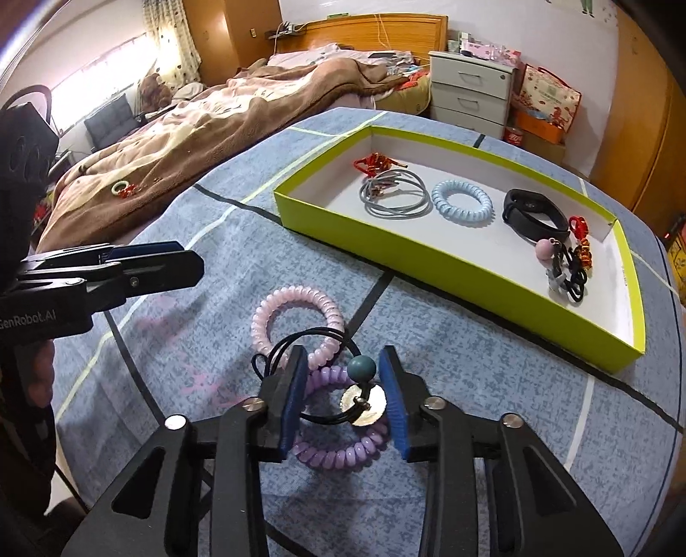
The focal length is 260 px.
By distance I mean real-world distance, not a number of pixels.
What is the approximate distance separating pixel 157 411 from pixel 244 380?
64 mm

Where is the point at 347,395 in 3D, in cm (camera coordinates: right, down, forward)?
(0.3, 5.0, 11.5)

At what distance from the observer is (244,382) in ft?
0.428

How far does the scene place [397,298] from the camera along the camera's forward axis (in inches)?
5.97

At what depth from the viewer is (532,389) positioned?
0.109 meters

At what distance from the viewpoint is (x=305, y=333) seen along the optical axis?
13.4 cm

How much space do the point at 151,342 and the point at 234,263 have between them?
8.7 cm

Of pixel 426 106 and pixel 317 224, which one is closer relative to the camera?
pixel 317 224

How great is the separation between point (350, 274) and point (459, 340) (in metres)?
0.077

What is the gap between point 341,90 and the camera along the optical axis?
2.040 feet

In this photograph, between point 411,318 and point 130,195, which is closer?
point 411,318

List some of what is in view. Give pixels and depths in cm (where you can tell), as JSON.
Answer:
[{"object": "purple coil band", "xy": [343, 446]}, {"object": "pink coil band", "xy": [296, 321]}, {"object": "brown blanket", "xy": [180, 142], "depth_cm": 53.7}, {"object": "teal bead", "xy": [361, 369], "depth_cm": 11.5}, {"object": "lime-green tray", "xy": [450, 262], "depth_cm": 12.7}]

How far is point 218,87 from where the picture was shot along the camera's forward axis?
1271 mm

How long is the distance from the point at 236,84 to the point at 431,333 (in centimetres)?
184.2

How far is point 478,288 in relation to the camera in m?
0.129

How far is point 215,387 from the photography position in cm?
12.9

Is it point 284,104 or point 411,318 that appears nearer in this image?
point 411,318

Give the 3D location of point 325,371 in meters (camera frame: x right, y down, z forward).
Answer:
(-0.008, 0.040, 0.124)
